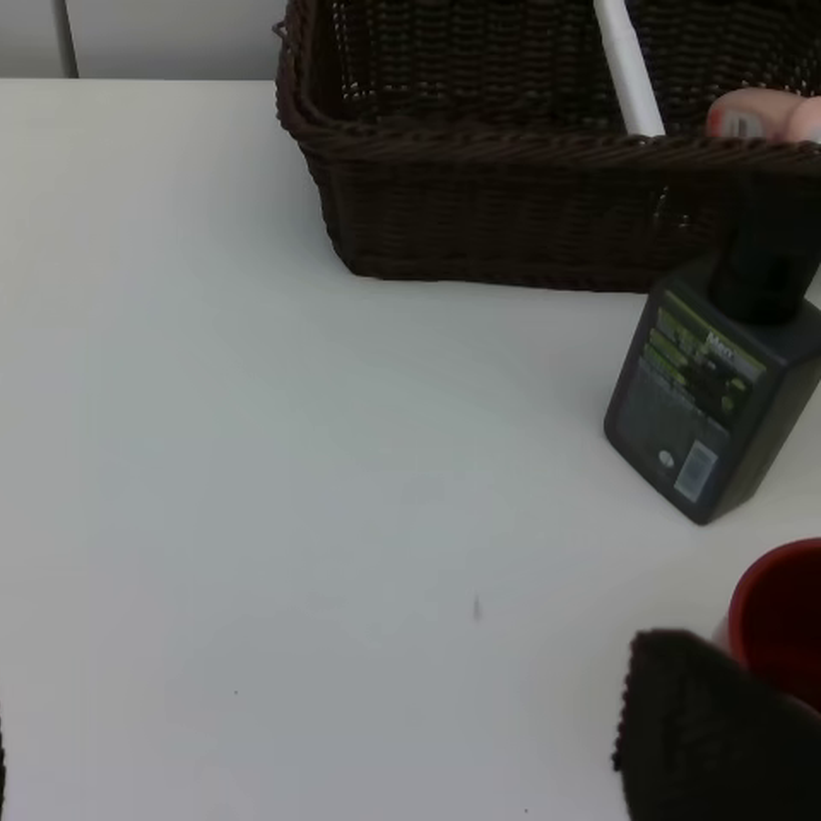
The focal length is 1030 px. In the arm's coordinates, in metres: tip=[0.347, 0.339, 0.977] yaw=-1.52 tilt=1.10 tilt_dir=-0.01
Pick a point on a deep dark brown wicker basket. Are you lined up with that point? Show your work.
Deep dark brown wicker basket: at (454, 197)
Spot straight below the gripper: below the image
Offset right in the image ≈ 0.102 m
Offset up in the image ≈ 0.342 m
Image right, in the arm's axes = (cos(yaw), sin(yaw)) = (cos(-1.52), sin(-1.52)) = (0.051, -0.999)
Image up, in the arm's axes = (-sin(yaw), cos(yaw)) = (0.999, 0.051)
Move = offset right · image right + offset up · image up = 0.102 · (0.051, -0.999) + 0.342 · (0.999, 0.051) = (0.347, -0.084) m
Target = tip + move = (0.347, 0.339) + (0.347, -0.084) = (0.694, 0.255) m
Distance to move = √(0.347² + (-0.084)²) = 0.357 m
Lined up (within 0.02 m)? 0.357 ≥ 0.02, so no
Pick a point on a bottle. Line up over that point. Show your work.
Bottle: at (720, 377)
Spot straight below the gripper: below the image
Offset right in the image ≈ 0.184 m
Offset up in the image ≈ 0.210 m
Image right, in the arm's axes = (cos(yaw), sin(yaw)) = (cos(-1.52), sin(-1.52)) = (0.051, -0.999)
Image up, in the arm's axes = (-sin(yaw), cos(yaw)) = (0.999, 0.051)
Move = offset right · image right + offset up · image up = 0.184 · (0.051, -0.999) + 0.210 · (0.999, 0.051) = (0.219, -0.173) m
Target = tip + move = (0.347, 0.339) + (0.219, -0.173) = (0.566, 0.166) m
Distance to move = √(0.219² + (-0.173)²) = 0.279 m
Already lined up (within 0.02 m)? 0.279 ≥ 0.02, so no
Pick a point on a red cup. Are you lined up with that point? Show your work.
Red cup: at (773, 625)
Spot straight below the gripper: below the image
Offset right in the image ≈ 0.195 m
Offset up in the image ≈ 0.124 m
Image right, in the arm's axes = (cos(yaw), sin(yaw)) = (cos(-1.52), sin(-1.52)) = (0.051, -0.999)
Image up, in the arm's axes = (-sin(yaw), cos(yaw)) = (0.999, 0.051)
Move = offset right · image right + offset up · image up = 0.195 · (0.051, -0.999) + 0.124 · (0.999, 0.051) = (0.134, -0.188) m
Target = tip + move = (0.347, 0.339) + (0.134, -0.188) = (0.481, 0.151) m
Distance to move = √(0.134² + (-0.188)²) = 0.231 m
Lined up (within 0.02 m)? 0.231 ≥ 0.02, so no
